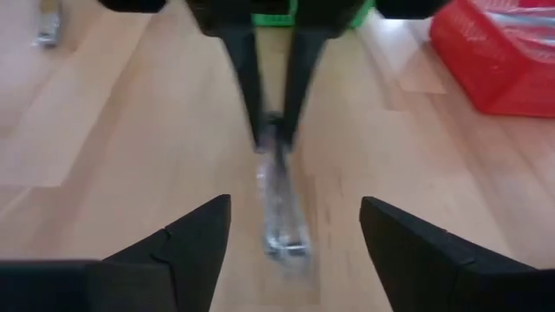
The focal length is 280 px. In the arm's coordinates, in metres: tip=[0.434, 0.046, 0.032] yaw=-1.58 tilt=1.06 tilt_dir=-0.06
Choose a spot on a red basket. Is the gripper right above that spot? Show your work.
Red basket: pixel (501, 66)
Where the gripper would land: (289, 250)
Gap right in the image: about 0.157 m
Gap up in the image: about 0.127 m
Image right, in the arm's axes = (cos(yaw), sin(yaw)) = (cos(-1.58), sin(-1.58)) = (-0.009, -1.000)
Image up, in the arm's axes = (-sin(yaw), cos(yaw)) = (1.000, -0.009)
Move = gap right * image right + gap up * image up = 0.157 * (-0.009, -1.000) + 0.127 * (1.000, -0.009) = (0.126, -0.158) m
Goal = tip + move = (0.434, 0.046) + (0.126, -0.158) = (0.560, -0.112) m
Distance to move = sqrt(0.126^2 + (-0.158)^2) = 0.202 m
Lined up (within 0.02 m)? 0.202 >= 0.02, so no
